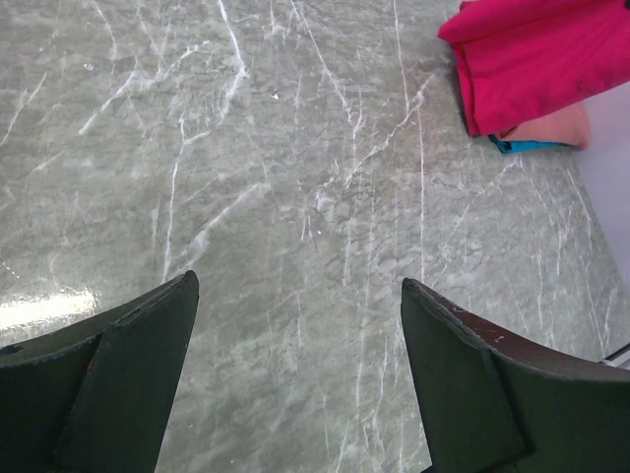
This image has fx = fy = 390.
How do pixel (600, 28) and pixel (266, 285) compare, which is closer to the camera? pixel (266, 285)
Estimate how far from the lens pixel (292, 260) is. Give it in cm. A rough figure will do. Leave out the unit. 38
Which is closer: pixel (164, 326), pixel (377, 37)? pixel (164, 326)
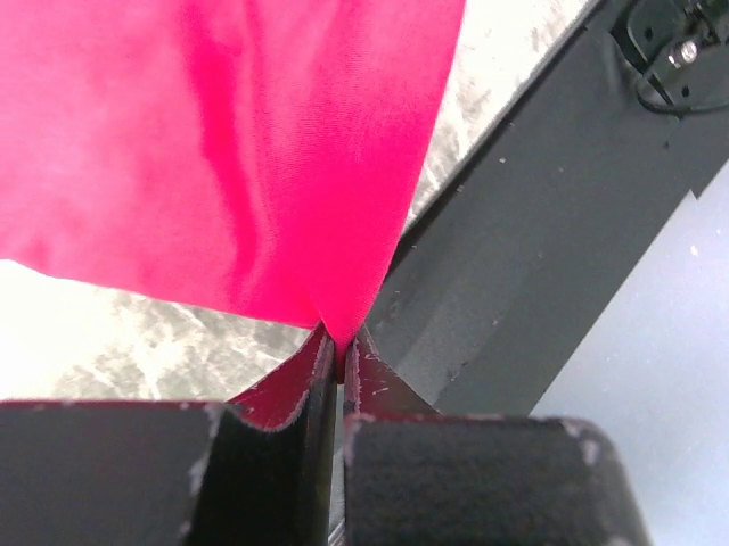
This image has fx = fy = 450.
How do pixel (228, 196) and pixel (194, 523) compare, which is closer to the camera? pixel (194, 523)
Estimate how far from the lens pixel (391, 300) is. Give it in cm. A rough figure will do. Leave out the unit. 22
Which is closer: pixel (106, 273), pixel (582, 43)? pixel (106, 273)
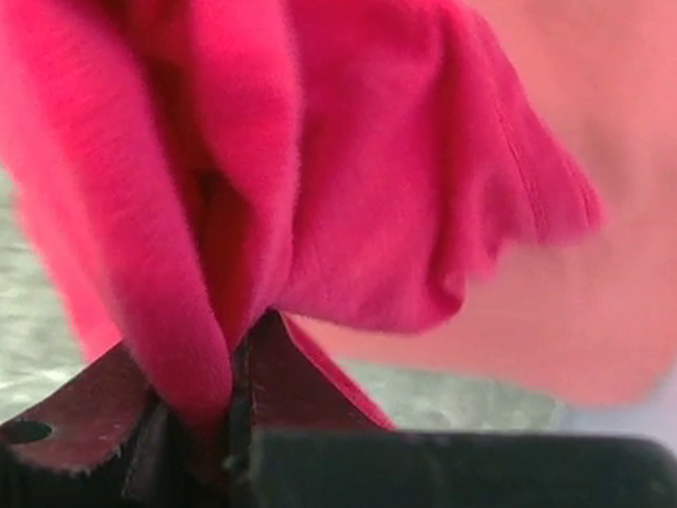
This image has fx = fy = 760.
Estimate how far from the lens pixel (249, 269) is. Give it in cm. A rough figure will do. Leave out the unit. 13
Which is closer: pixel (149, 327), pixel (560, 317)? pixel (149, 327)
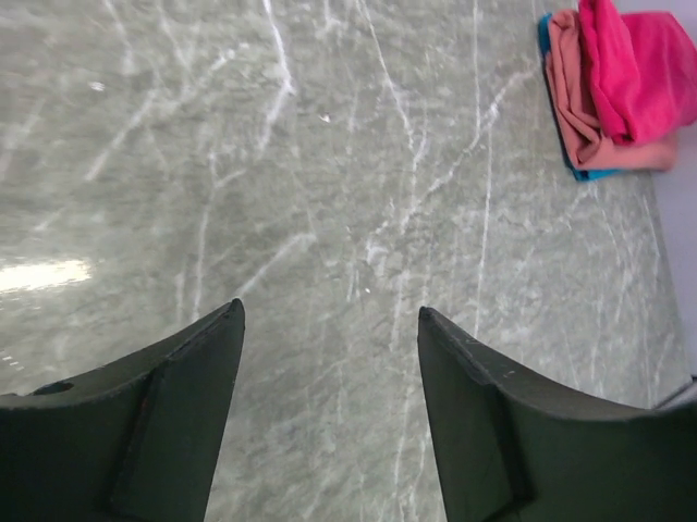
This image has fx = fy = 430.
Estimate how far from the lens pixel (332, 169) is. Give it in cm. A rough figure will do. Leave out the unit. 38
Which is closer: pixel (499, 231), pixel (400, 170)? pixel (400, 170)
